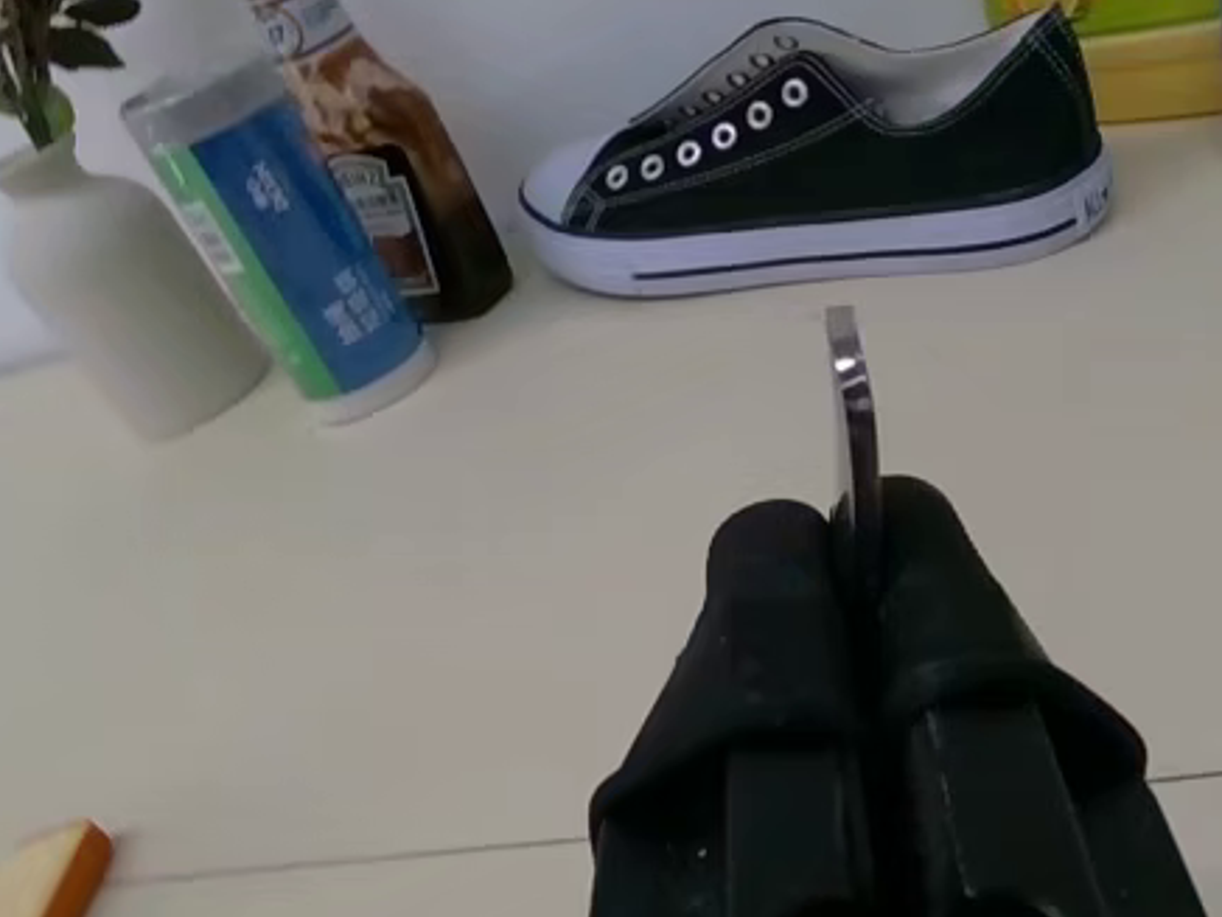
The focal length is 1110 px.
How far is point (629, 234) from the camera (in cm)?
47.1
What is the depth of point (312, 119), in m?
0.486
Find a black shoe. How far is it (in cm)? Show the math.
Pixel: (822, 155)
Opposite edges: (801, 21), (823, 275)
Apparent size = sqrt((823 - 801)^2 + (275 - 21)^2) = 255 px
Real size: about 9.9 cm
Depth = focal length * real size / apparent size = 1110 * 9.9 / 255 = 43.1 cm
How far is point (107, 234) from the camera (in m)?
0.502
